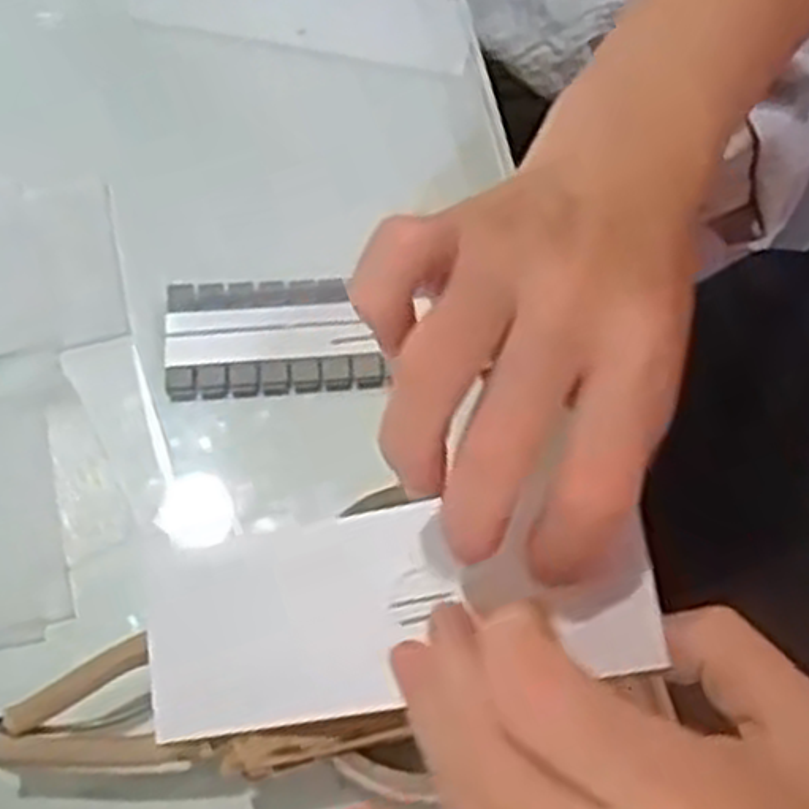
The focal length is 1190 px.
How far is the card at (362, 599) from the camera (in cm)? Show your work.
Opposite edges: (147, 644), (652, 568)
Physical span ≈ 13.8 cm
Span in pixels = sqrt((652 - 147)^2 + (644 - 568)^2) = 511 px
Distance from the camera = focal length * physical span / span in pixels = 1190 * 13.8 / 511 = 32.1 cm
